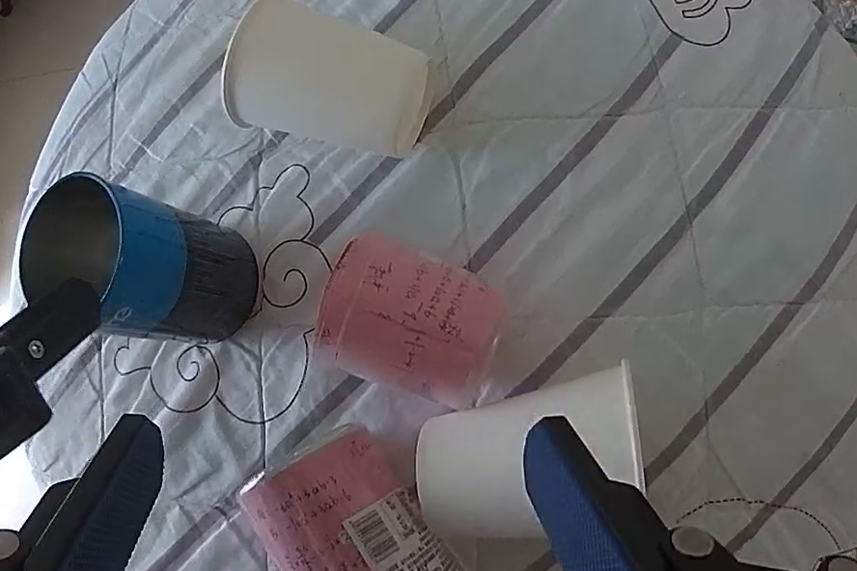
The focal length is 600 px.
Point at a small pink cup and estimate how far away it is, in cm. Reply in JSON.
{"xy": [407, 319], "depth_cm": 22.3}
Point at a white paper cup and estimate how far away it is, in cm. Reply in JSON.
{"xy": [300, 71], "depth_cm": 25.7}
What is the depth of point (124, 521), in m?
0.095
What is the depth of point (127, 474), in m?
0.099
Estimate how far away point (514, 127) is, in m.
0.276
